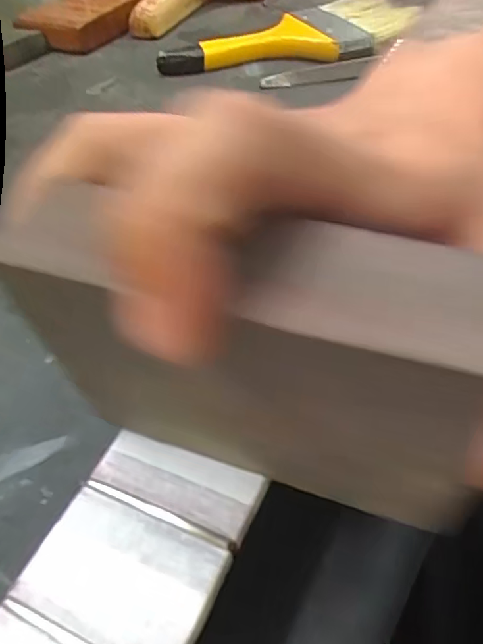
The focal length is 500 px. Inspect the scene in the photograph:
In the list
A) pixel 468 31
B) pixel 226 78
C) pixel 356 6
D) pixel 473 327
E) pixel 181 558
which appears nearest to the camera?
pixel 473 327

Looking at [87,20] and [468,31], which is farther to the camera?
[87,20]

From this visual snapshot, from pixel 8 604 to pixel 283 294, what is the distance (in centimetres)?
10.3

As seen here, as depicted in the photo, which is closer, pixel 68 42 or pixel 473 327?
pixel 473 327

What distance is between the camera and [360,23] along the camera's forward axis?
1.427 ft

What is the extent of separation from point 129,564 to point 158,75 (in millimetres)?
399

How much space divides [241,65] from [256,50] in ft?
0.059

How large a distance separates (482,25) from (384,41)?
28.1 cm

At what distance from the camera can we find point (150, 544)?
0.127 meters

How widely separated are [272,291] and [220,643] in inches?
3.96

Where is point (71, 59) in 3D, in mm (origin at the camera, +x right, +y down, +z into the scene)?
(-153, -236, 445)

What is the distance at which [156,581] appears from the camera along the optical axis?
0.121 metres

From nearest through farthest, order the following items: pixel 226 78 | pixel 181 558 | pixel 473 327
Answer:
pixel 473 327 → pixel 181 558 → pixel 226 78

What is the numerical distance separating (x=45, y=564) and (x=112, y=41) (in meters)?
0.489

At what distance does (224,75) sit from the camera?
412 mm

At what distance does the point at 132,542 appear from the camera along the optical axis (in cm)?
12.8

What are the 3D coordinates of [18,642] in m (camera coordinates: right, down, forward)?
(-0.050, 0.072, 0.115)

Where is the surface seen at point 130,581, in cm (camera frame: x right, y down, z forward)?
(-2.7, 6.2, 12.2)

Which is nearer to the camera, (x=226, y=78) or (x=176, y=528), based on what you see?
(x=176, y=528)

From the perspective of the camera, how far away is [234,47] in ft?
1.365

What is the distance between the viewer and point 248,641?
133 millimetres

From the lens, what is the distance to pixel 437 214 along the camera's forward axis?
0.119 m

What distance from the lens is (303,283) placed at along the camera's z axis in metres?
0.085
